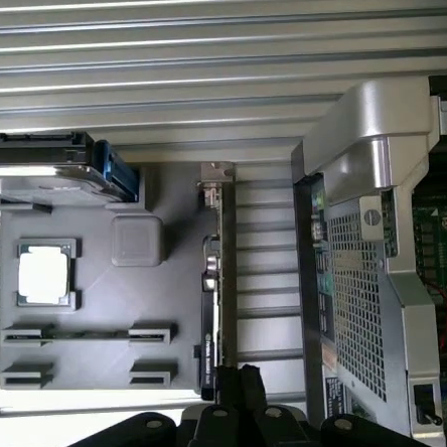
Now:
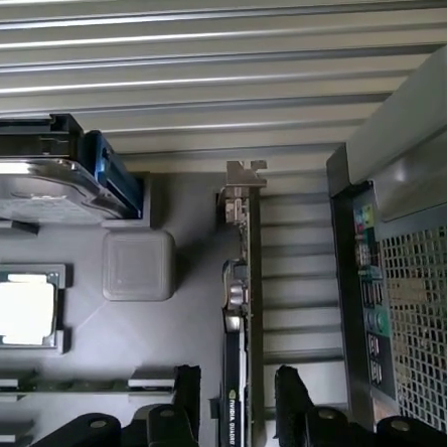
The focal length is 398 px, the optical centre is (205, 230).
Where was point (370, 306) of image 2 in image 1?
[321, 272]
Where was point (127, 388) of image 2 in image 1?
[127, 336]
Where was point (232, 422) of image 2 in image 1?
[208, 357]
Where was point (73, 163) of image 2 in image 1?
[89, 167]
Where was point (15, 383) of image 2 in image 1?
[39, 332]
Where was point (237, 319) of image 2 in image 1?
[212, 281]
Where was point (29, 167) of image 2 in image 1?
[56, 171]
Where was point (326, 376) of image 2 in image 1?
[288, 327]
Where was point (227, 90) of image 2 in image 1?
[209, 90]
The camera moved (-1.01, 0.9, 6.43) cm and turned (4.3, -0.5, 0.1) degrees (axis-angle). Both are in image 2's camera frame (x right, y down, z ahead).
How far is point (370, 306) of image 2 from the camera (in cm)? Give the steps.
Match in image 1: (321, 272)
Lens distortion: small
With the camera's turn undone = (321, 272) rotated by (-4.3, 0.5, -0.1) degrees = (326, 302)
Disparity in x = 326 - 370 = -44 px
Pixels from centre = 326 - 205 = 121 px
Depth = (focal length * move right - pixels from centre * move ahead) / disparity = (398 * (-1.01) - 121 * 6.43) / (-44) = (-401.98 - 778.03) / (-44) = -1180.01 / (-44) = 26.8 cm
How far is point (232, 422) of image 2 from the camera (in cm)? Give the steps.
Match in image 1: (208, 357)
Lens distortion: small
With the camera's turn undone = (208, 357) rotated by (-4.3, 0.5, -0.1) degrees = (212, 391)
Disparity in y = 391 - 422 = -31 px
Pixels from centre = 391 - 230 = 161 px
Depth = (focal length * move down - pixels from centre * move ahead) / disparity = (398 * 0.9 - 161 * 6.43) / (-31) = (358.2 - 1035.23) / (-31) = -677.03 / (-31) = 21.8 cm
